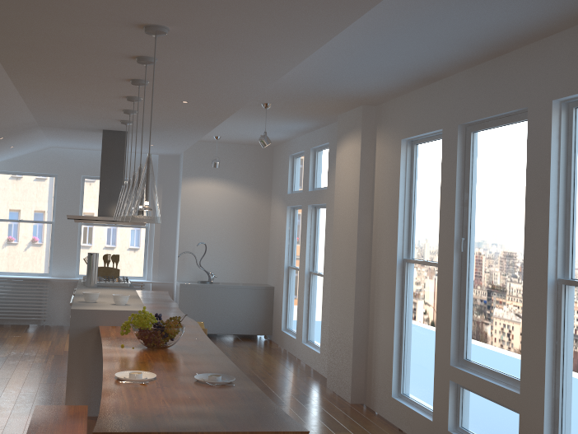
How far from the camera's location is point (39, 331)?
9.65 m

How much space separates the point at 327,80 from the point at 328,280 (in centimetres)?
278

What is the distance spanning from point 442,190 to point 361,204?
1.39 meters

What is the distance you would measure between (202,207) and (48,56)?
5.98 meters

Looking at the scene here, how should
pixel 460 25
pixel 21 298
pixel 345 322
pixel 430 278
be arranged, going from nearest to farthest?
pixel 460 25 < pixel 430 278 < pixel 345 322 < pixel 21 298

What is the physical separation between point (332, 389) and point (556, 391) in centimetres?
330

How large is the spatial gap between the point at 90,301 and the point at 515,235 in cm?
349

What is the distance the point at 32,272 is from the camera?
10280 mm

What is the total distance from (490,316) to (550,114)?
4.61 feet

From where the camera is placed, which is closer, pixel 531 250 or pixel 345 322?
pixel 531 250

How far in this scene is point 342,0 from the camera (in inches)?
122

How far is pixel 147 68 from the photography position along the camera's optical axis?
182 inches

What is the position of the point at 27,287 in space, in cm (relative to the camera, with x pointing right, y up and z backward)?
(-370, -99, -1016)

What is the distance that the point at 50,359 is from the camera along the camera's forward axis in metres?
7.82

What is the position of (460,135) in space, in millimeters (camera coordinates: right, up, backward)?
(1207, 577, -5226)

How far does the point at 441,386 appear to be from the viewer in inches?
209

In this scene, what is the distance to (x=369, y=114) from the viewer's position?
6746mm

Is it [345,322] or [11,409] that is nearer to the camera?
[11,409]

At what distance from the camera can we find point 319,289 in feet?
27.5

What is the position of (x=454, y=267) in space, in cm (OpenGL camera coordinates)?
(115, -35, -521)

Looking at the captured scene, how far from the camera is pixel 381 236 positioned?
649 cm

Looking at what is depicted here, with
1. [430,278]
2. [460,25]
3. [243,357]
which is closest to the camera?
[460,25]

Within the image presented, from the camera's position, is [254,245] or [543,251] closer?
[543,251]
